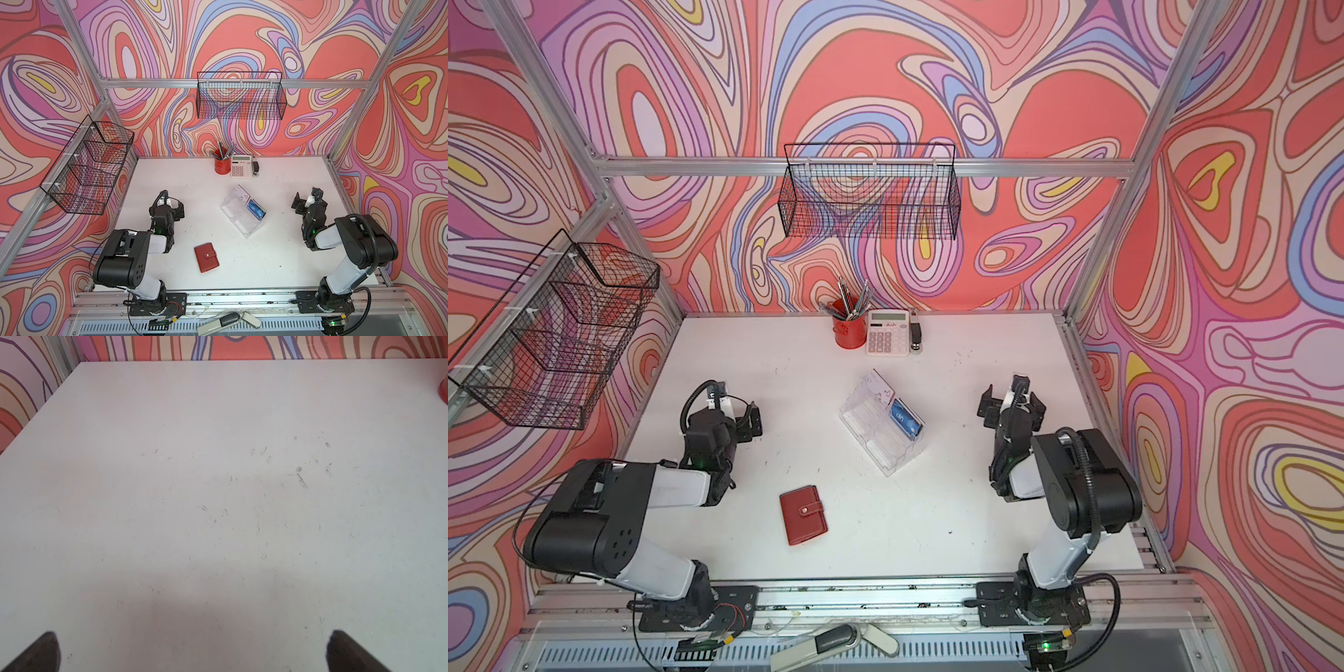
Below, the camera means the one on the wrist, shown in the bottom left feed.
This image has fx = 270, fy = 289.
In this picture, how far from the camera is the point at (245,370)?
36.0 cm
How far apart are the point at (58,580) and the point at (293,516) in real space, point to point?
18.0 cm
Let me know the depth of the point at (299,472).
24.7 cm
What's the range from the camera to the point at (58,580)?
18.6 cm
distance the point at (318,610) and the point at (245,370)
29.2 cm
Which is further into the scene, the point at (89,377) or the point at (318,610)?
the point at (89,377)
